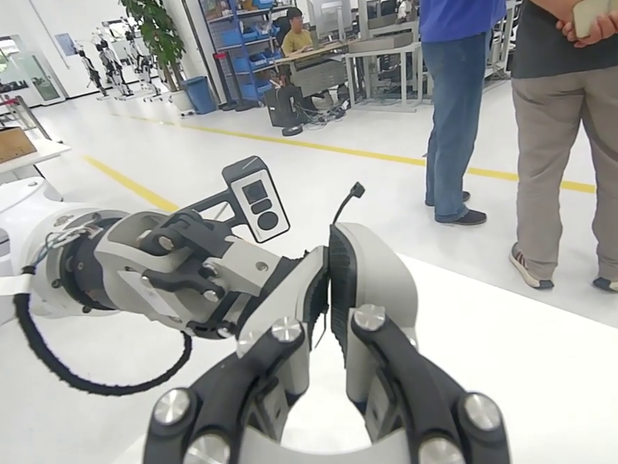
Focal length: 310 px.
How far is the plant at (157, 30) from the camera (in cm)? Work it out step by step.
Actual span ≈ 52.9 cm
Endpoints: (142, 39), (173, 21)
Span in the image = √((173 − 142)² + (39 − 21)²) = 36 px
Depth = focal length × actual span ÷ span in the image = 310 × 52.9 ÷ 36 = 455.5 cm
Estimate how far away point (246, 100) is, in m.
4.923
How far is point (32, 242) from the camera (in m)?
0.193
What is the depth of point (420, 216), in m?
1.865
